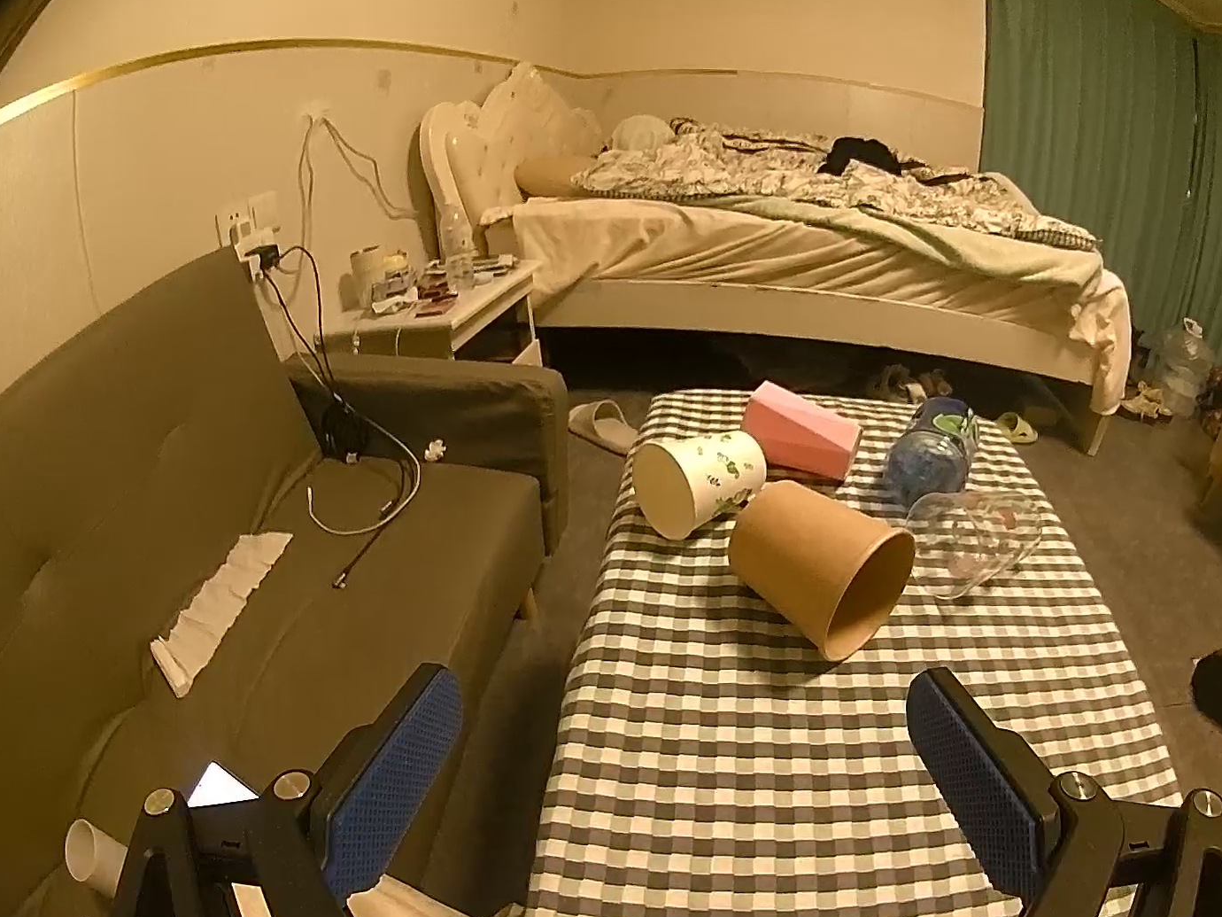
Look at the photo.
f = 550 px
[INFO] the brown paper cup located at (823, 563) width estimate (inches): 2.9
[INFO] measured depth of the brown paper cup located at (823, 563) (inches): 11.2
